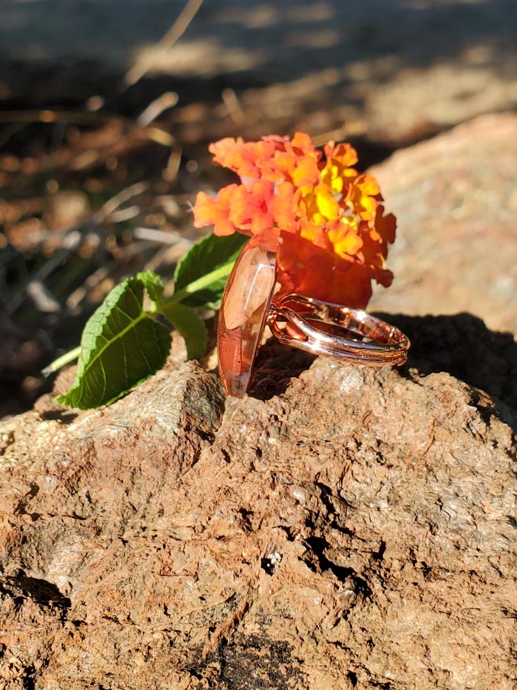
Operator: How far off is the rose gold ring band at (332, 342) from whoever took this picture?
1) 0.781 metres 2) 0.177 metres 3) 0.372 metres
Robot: 2) 0.177 metres
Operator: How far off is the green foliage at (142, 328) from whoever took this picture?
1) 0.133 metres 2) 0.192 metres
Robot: 2) 0.192 metres
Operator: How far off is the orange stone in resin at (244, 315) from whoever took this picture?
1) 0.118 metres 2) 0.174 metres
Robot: 2) 0.174 metres
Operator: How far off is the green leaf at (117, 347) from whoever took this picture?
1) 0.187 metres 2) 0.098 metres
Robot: 1) 0.187 metres
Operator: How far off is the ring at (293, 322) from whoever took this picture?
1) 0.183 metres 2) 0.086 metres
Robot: 1) 0.183 metres
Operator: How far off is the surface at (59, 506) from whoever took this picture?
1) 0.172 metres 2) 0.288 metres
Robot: 1) 0.172 metres
